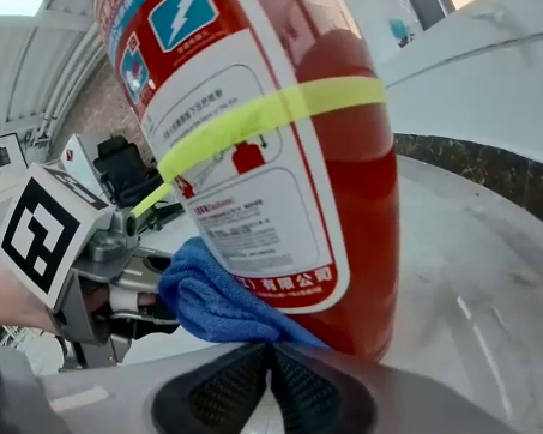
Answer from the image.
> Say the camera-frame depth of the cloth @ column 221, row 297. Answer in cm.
8.6 cm
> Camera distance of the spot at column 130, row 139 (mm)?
2029 mm
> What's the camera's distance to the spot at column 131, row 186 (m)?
1.515 m
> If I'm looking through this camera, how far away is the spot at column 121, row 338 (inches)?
4.0 in
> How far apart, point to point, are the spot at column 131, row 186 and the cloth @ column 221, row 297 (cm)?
198.4 cm
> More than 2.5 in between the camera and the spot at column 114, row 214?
yes
